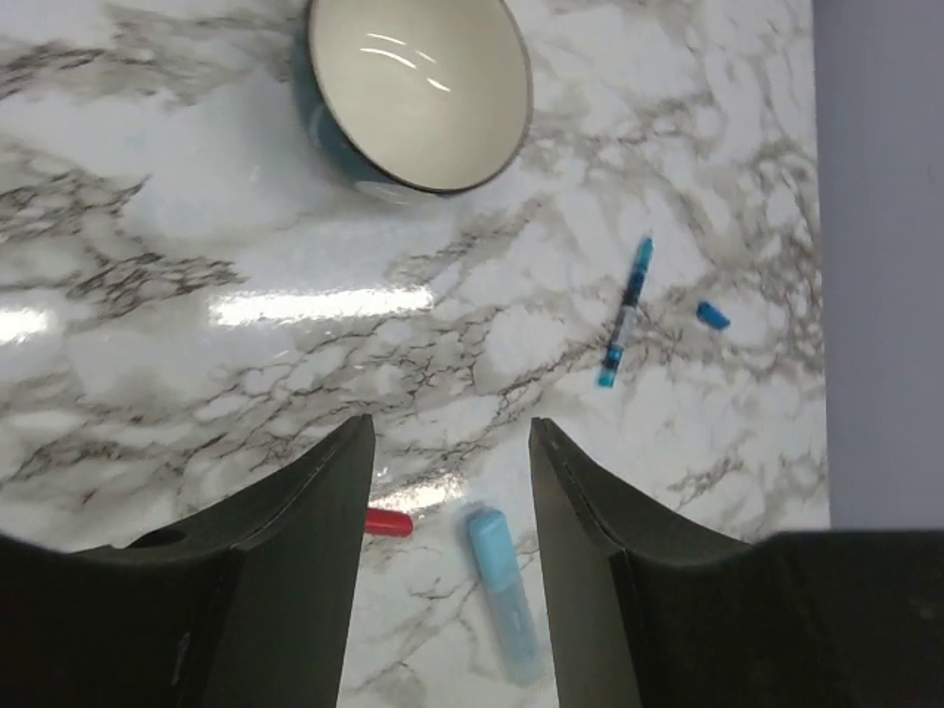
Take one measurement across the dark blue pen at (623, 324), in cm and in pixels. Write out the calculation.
Real size ~ 11.7 cm
Opposite edges: (604, 387), (650, 238)
Size in pixels = sqrt((650 - 604)**2 + (387 - 238)**2) = 156 px
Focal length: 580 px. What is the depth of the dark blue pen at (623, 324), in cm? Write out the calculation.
Depth = focal length * real size / size in pixels = 580 * 11.7 / 156 = 43.5 cm
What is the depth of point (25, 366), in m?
0.23
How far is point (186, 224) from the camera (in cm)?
25.9
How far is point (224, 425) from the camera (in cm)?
27.0
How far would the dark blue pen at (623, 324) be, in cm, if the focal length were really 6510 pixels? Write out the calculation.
Depth = focal length * real size / size in pixels = 6510 * 11.7 / 156 = 488.2 cm
